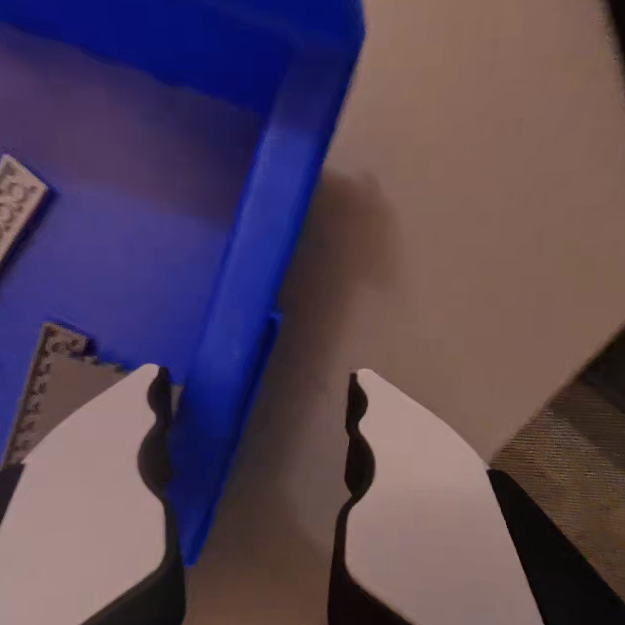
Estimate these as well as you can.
Find the distance between the blue bin at (235, 266) and the camera. In mm, please. Use a full sentence. Answer: The blue bin at (235, 266) sits 121 millimeters from the camera.
the depth at the wedge plate at (58, 385)? In mm, please. Use a full sentence. Answer: The camera's distance to the wedge plate at (58, 385) comes out to 164 millimeters.
What is the depth value of the spot at (595, 427)? In mm, please. Use a full sentence. Answer: The distance from the camera to the spot at (595, 427) is 920 millimeters.
Checking: how far is the spot at (2, 527) from my camera right now? In mm, please. Use a full sentence. Answer: The camera is separated from the spot at (2, 527) by 67 millimeters.
